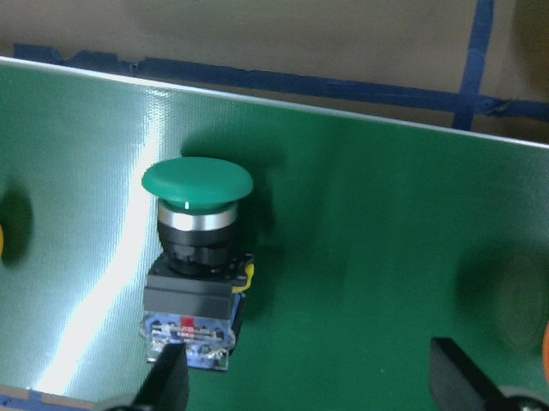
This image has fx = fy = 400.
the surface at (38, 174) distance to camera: 6.4 inches
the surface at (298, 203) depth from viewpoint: 6.2 inches
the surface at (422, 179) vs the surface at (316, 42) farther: the surface at (316, 42)
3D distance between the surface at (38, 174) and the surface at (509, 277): 7.6 inches
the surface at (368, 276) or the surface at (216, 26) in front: the surface at (368, 276)
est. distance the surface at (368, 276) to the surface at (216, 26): 5.9 inches
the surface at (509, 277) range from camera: 6.2 inches
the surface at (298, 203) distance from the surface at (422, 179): 1.9 inches
